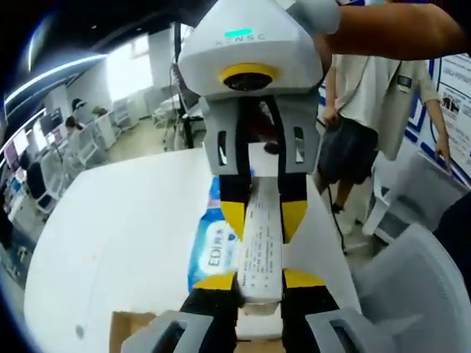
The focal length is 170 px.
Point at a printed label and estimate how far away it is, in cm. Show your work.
Pixel: (262, 246)
Edges: (241, 243), (282, 243)
Span in the image = 282 − 241 = 41 px
True span ≈ 2.9 cm
Depth = focal length × true span / span in the image = 170 × 2.9 / 41 = 12.0 cm
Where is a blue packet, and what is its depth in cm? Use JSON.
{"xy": [212, 246], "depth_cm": 28.2}
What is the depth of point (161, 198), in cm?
42.3
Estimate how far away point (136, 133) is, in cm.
297.5
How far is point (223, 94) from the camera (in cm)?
9.8
